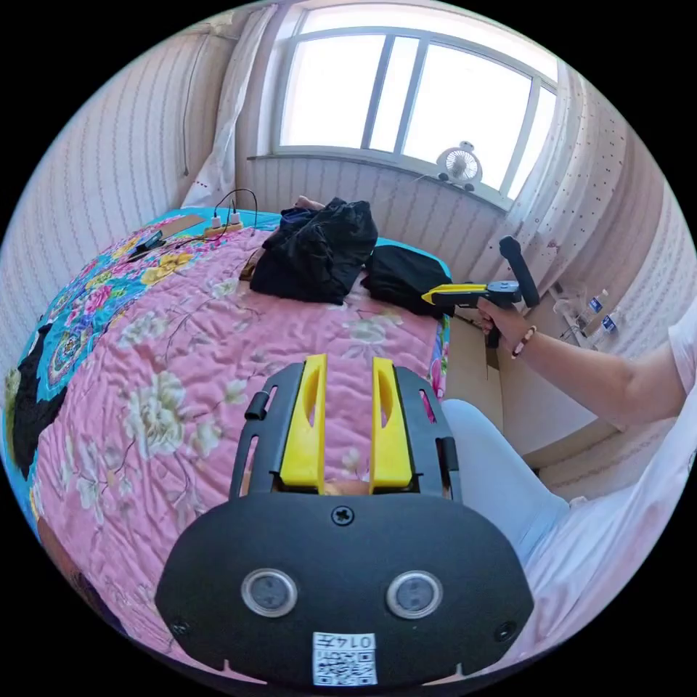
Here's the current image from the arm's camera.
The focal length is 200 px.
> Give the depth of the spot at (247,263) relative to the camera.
The spot at (247,263) sits 53.8 centimeters from the camera.
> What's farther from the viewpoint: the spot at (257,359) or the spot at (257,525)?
Of the two, the spot at (257,359) and the spot at (257,525), the farther is the spot at (257,359).
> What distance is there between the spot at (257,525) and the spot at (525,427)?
As the crow flies, the spot at (257,525) to the spot at (525,427) is 133.1 centimeters.
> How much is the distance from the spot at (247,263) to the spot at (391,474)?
A straight line from the spot at (247,263) to the spot at (391,474) would be 65.9 centimeters long.
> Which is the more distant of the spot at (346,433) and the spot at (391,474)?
Given the spot at (346,433) and the spot at (391,474), the farther one from the lens is the spot at (346,433).
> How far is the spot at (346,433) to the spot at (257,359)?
The distance separating the spot at (346,433) and the spot at (257,359) is roughly 22.5 centimeters.
